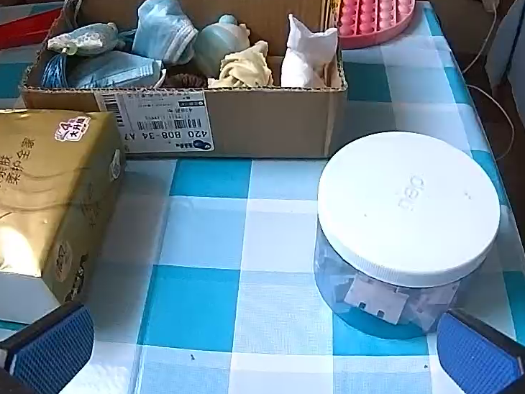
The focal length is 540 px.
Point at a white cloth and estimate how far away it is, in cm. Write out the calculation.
Location: (308, 49)
Edges: (286, 50), (333, 57)
Span in pixels = sqrt((333 - 286)^2 + (57 - 50)^2) = 48 px
Real span ≈ 3.4 cm
Distance = focal length * real span / span in pixels = 540 * 3.4 / 48 = 38.2 cm
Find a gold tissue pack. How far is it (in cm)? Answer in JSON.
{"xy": [27, 197], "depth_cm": 28.6}
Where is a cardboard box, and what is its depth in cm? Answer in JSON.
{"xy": [257, 125], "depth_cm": 36.1}
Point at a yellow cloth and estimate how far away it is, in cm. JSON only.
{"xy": [244, 69], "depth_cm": 38.0}
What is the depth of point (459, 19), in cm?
126.0
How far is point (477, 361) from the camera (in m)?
0.112
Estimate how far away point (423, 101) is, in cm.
43.6
